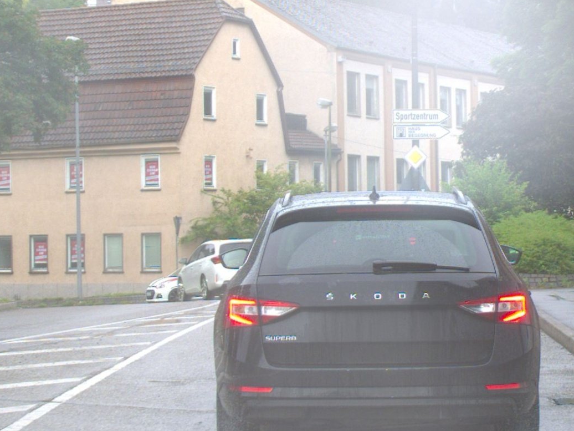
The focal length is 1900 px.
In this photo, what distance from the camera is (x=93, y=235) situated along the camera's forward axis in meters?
75.9

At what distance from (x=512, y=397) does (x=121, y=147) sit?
6575 cm

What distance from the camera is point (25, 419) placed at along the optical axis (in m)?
12.4

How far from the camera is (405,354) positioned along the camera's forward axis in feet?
30.3

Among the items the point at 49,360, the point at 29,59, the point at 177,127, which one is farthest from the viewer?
the point at 177,127

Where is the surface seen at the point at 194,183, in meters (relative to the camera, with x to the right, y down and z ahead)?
(-3.58, -1.21, 73.22)

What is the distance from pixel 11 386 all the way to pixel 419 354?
598 cm

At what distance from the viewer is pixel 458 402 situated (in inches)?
364

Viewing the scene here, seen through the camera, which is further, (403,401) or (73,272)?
(73,272)

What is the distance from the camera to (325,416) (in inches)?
364

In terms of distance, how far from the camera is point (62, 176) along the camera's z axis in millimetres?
76336

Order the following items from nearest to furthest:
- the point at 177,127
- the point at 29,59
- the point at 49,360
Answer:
the point at 49,360 < the point at 29,59 < the point at 177,127

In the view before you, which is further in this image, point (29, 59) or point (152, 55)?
point (152, 55)

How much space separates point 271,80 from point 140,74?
581 cm

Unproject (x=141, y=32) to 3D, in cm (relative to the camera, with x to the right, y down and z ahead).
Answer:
(-598, -743, 7756)

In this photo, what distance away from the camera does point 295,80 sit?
261 feet

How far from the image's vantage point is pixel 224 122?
74.7 meters

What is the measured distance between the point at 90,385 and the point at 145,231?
195ft

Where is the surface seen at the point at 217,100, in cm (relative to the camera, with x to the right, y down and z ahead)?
(-273, -446, 7428)

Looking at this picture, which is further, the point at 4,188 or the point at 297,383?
the point at 4,188

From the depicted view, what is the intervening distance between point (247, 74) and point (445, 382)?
67.4 m

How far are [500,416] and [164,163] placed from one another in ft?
213

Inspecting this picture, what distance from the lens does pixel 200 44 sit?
75251mm
